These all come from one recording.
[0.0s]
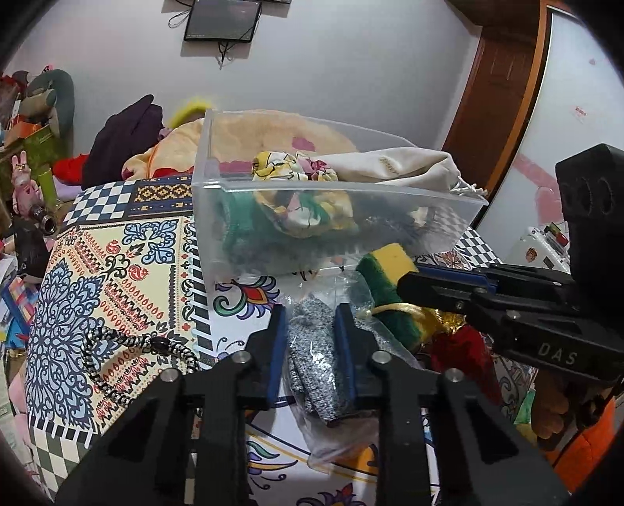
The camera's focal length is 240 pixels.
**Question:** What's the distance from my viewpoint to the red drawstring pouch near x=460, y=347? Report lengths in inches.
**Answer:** 4.5 in.

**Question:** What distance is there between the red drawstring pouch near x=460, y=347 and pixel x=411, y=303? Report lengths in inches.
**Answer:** 1.7 in.

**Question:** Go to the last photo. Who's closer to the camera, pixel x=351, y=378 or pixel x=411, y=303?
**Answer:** Pixel x=351, y=378.

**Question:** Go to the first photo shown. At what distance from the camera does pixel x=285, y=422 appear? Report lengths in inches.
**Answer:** 3.8 in.

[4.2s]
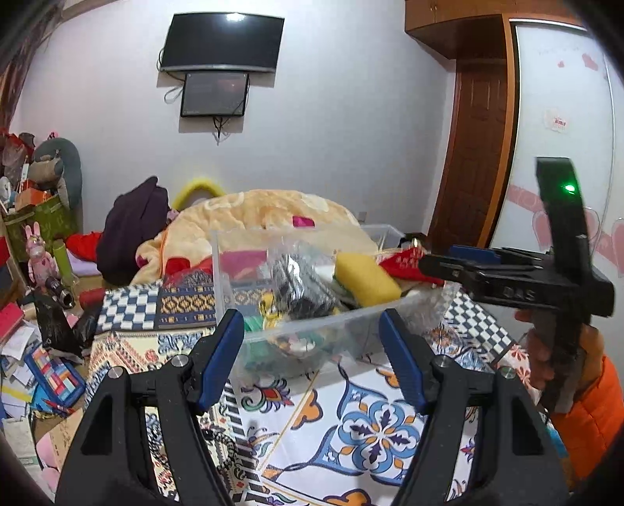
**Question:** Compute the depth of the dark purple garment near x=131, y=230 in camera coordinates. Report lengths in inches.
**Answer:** 24.4 in.

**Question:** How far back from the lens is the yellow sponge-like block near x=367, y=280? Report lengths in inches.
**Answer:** 7.9 in.

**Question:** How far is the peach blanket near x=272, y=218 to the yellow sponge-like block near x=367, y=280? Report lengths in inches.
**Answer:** 25.3 in.

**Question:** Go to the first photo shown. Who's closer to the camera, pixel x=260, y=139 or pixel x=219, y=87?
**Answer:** Pixel x=260, y=139.

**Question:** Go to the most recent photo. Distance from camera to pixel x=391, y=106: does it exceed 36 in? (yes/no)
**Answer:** Yes.

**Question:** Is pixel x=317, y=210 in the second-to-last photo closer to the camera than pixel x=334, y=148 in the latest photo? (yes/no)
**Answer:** Yes.

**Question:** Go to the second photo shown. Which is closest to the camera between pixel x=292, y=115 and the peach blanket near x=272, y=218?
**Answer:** The peach blanket near x=272, y=218.

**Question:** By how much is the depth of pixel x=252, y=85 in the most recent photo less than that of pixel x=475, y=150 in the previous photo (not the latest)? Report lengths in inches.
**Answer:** 16.2 in.

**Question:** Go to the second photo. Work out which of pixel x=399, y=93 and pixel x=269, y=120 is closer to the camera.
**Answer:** Pixel x=269, y=120.

